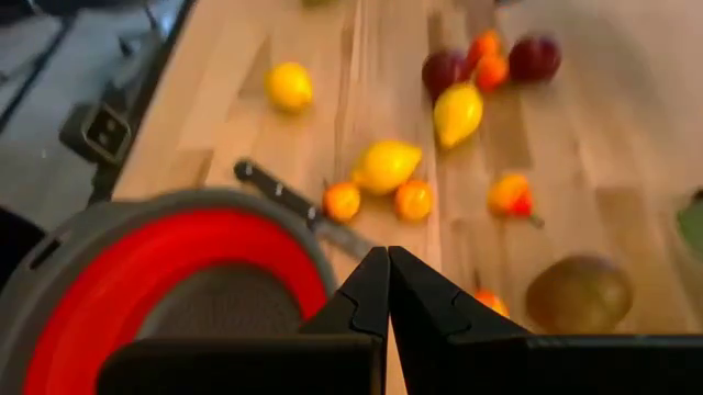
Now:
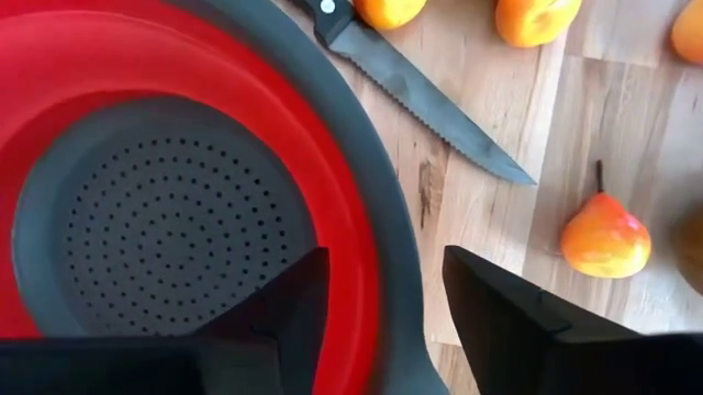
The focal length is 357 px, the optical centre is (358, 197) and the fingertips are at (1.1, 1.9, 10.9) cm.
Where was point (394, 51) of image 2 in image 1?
[347, 229]
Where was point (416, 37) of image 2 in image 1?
[360, 224]
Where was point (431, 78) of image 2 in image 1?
[369, 241]
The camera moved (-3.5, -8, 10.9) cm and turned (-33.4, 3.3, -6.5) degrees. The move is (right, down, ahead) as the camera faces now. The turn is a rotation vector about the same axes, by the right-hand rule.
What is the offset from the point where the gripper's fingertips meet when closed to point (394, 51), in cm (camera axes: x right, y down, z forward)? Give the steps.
In image 1: (347, 229)
Lens distortion: small
Corrected for the turn = (347, 229) rotated by (33.4, -3.3, 6.5) degrees = (332, 2)
Disparity in x = 332 - 394 = -62 px
Pixels from centre = 332 - 358 = -26 px
Depth = (focal length * move right - pixels from centre * move ahead) / disparity = (357 * (-3.5) - (-26) * 10.9) / (-62) = (-1249.5 - (-283.4)) / (-62) = -966.1 / (-62) = 15.6 cm
Right of the camera = (x - centre x) * depth / focal length = (394 - 358) * 15.6 / 357 = 1.6 cm
Down from the camera = (y - centre y) * depth / focal length = (51 - 197) * 15.6 / 357 = -6.4 cm
From the fingertips = (right, down, depth) - fingertips = (1.6, -6.4, 15.6) - (1.1, 1.9, 10.9) = (0.5, -8.3, 4.7) cm
If I closed now, would that point be between the fingertips? no
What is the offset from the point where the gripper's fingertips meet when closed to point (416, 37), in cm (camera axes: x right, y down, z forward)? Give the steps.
In image 1: (360, 224)
Lens distortion: small
Corrected for the turn = (360, 224) rotated by (33.4, -3.3, 6.5) degrees = (347, -2)
Disparity in x = 347 - 416 = -69 px
Pixels from centre = 347 - 358 = -11 px
Depth = (focal length * move right - pixels from centre * move ahead) / disparity = (357 * (-3.5) - (-11) * 10.9) / (-69) = (-1249.5 - (-119.9)) / (-69) = -1129.6 / (-69) = 16.4 cm
Right of the camera = (x - centre x) * depth / focal length = (416 - 358) * 16.4 / 357 = 2.7 cm
Down from the camera = (y - centre y) * depth / focal length = (37 - 197) * 16.4 / 357 = -7.4 cm
From the fingertips = (right, down, depth) - fingertips = (2.7, -7.4, 16.4) - (1.1, 1.9, 10.9) = (1.6, -9.3, 5.5) cm
If I closed now, would that point be between the fingertips? no
